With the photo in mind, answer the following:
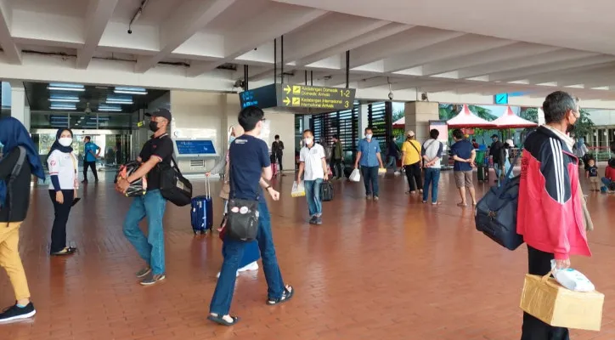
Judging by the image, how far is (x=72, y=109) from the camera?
87.6 ft

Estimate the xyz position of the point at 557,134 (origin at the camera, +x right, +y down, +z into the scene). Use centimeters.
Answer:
(136, -19, 251)

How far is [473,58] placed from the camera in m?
14.3

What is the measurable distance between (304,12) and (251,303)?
22.5 feet

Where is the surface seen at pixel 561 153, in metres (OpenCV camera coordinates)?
(1.33, -0.09, 2.43)

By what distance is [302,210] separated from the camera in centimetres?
944

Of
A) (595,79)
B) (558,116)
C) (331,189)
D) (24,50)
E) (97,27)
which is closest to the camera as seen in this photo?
(558,116)

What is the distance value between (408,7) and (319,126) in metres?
19.7

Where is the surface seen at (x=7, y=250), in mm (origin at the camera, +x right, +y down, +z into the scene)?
(-2271, 607, 3500)

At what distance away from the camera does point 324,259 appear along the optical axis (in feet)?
17.6

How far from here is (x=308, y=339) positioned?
3174mm

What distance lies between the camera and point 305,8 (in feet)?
30.3

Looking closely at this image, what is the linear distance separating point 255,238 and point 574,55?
43.5 ft

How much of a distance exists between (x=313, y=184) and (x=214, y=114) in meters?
11.8

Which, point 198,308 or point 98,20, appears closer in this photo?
point 198,308

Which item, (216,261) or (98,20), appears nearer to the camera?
(216,261)

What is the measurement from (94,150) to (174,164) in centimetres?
1399

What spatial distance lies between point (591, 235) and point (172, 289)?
5801 millimetres

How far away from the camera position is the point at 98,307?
3840 millimetres

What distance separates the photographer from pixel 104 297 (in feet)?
13.5

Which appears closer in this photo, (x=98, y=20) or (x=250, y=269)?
(x=250, y=269)

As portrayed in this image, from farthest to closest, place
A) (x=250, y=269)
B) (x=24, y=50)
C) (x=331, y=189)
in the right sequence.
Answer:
(x=24, y=50) → (x=331, y=189) → (x=250, y=269)

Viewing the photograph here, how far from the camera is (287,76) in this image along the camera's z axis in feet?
56.9
